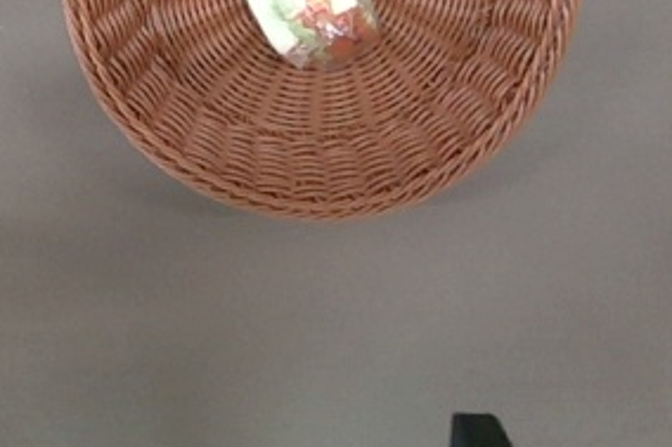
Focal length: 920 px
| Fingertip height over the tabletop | 435 millimeters |
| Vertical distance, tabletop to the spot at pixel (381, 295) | 0 millimeters |
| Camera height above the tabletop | 574 millimeters |
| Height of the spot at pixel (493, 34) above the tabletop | 23 millimeters |
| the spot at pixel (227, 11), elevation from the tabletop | 15 millimeters |
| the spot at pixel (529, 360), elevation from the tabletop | 0 millimeters |
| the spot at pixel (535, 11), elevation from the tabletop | 44 millimeters |
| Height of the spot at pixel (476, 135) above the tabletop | 48 millimeters |
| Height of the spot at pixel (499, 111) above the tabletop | 49 millimeters |
